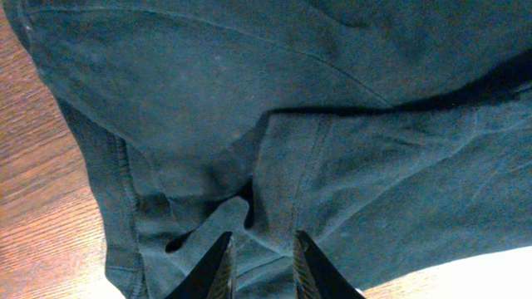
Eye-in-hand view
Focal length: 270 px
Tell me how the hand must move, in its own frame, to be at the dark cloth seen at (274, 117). right: 0.4 cm, up: 3.3 cm, forward: 4.3 cm
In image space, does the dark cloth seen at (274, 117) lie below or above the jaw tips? above
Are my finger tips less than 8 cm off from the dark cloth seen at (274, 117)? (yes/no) yes
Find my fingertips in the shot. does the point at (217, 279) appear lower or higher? lower
